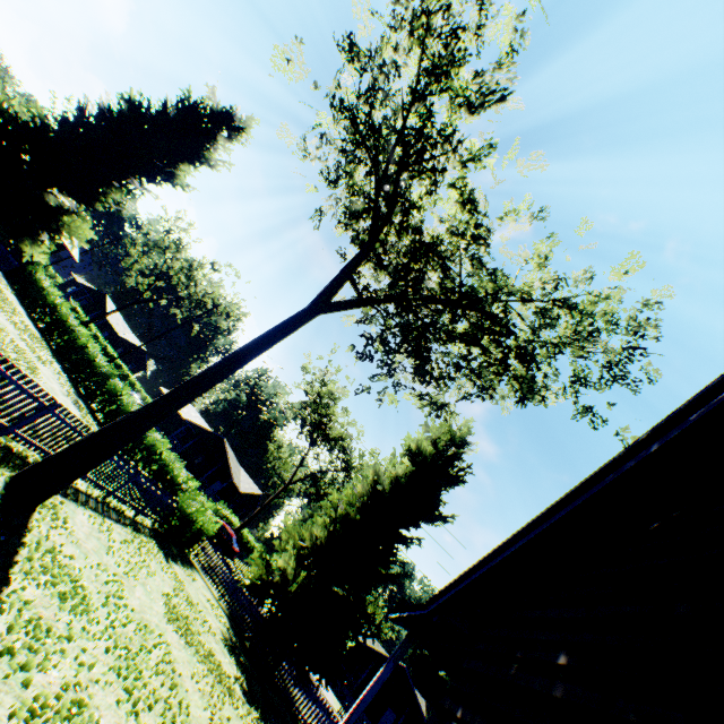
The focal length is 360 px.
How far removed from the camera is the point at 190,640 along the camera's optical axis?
34.6 feet

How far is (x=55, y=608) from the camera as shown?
614 cm

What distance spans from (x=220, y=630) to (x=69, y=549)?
9149 mm

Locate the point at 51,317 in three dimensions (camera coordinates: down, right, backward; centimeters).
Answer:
(-320, -2225, -2594)

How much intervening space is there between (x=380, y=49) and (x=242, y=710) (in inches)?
916

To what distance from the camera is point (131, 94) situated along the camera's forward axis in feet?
81.3

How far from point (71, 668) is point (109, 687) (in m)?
0.90

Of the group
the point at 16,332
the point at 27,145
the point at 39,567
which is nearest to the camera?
the point at 39,567

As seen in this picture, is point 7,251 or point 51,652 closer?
point 51,652

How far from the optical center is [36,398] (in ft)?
27.4

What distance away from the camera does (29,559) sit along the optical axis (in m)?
6.37

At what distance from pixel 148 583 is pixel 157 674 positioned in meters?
3.80

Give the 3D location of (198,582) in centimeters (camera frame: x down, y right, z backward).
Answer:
(1005, -746, -1653)

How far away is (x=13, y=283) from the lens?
2733 centimetres

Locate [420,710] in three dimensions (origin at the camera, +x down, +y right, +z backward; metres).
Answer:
(34.95, 5.83, -36.25)

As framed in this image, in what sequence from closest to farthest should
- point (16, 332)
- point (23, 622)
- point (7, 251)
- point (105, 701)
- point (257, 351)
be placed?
1. point (23, 622)
2. point (105, 701)
3. point (257, 351)
4. point (16, 332)
5. point (7, 251)

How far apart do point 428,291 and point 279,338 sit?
11218 millimetres

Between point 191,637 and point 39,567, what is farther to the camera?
point 191,637

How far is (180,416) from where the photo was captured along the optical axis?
53906 mm

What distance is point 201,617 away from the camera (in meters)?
13.3

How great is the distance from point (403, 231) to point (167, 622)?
16055 mm

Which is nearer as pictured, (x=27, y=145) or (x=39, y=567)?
(x=39, y=567)

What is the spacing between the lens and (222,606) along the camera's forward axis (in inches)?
687
